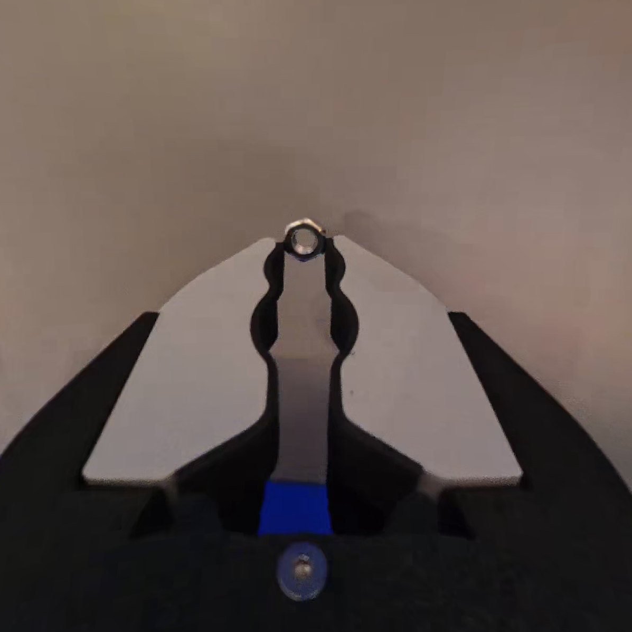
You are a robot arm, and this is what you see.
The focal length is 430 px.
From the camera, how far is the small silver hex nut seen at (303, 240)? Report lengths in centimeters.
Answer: around 13.6 cm
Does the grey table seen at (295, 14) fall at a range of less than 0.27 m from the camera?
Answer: yep
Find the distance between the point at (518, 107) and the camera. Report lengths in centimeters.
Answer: around 16.1 cm
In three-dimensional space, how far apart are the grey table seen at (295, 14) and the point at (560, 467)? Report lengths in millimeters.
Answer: around 165 mm
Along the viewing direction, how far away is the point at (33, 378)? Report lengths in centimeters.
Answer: around 25.3 cm
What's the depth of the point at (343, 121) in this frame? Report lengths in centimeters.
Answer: around 16.7 cm
